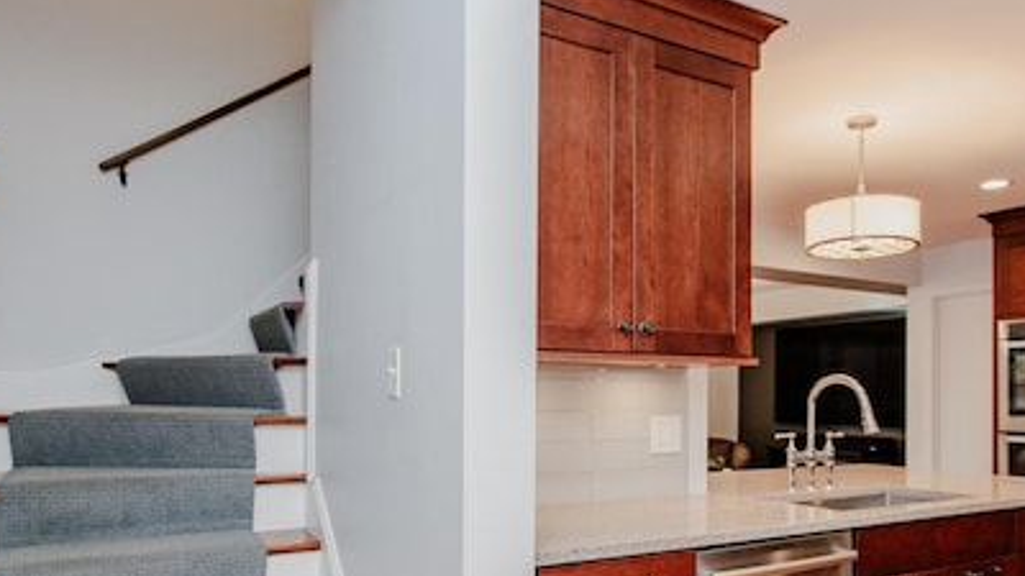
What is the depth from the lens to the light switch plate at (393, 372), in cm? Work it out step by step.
Edges: (394, 346), (394, 399)
True size across the view ≈ 13.0 cm
Size in pixels = 399 − 346 = 53 px
Focal length ≈ 800 px
Distance = focal length × true size ÷ size in pixels = 800 × 13.0 ÷ 53 = 196.2 cm
